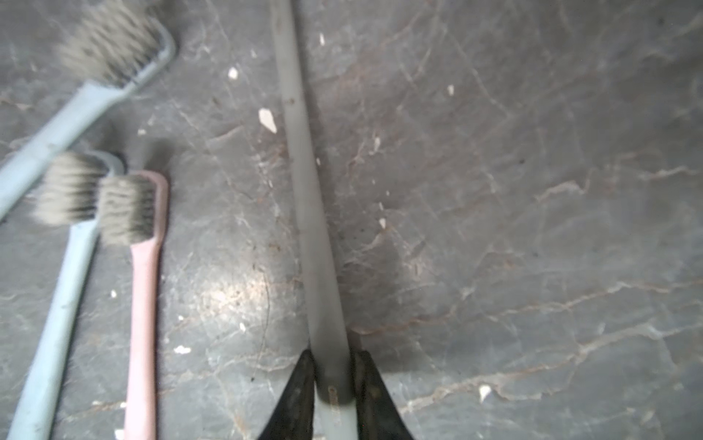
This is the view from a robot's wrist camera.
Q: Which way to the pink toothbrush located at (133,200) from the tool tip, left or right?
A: Left.
